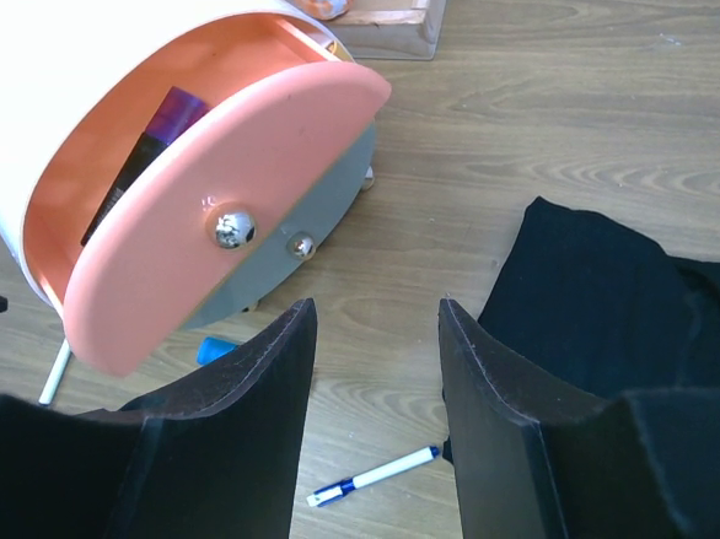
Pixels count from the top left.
- Compute the lateral displacement of the purple pen near (178, 113) from the center of the fingertips.
- 4.5 inches to the left
- Relative distance to fingertips: is the drawer near (208, 214) or the dark cloth near (638, 306) closer?
- The drawer
- How far does the hand have to reach forward to get level with the purple pen near (178, 113)?
- 6.0 inches
